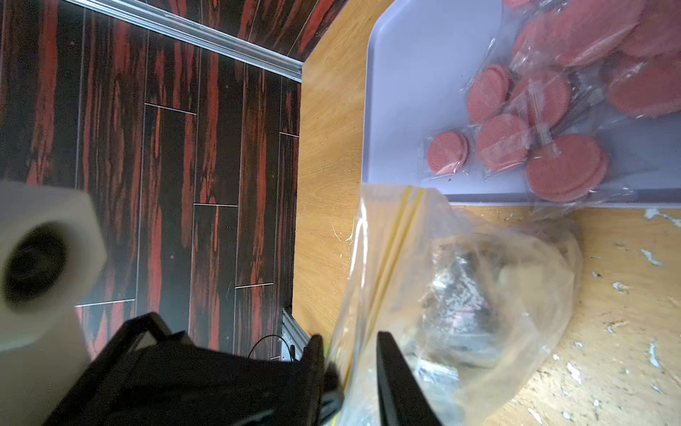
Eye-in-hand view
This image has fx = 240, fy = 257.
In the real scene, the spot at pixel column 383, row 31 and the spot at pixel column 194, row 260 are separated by 694 mm, point to point.
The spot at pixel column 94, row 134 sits 564 mm from the camera.
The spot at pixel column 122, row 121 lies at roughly 588 mm from the camera.
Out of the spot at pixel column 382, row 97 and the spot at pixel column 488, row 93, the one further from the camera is the spot at pixel column 382, row 97.
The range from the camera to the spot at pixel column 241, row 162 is 729 mm.
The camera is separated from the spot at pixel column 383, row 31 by 376 mm.
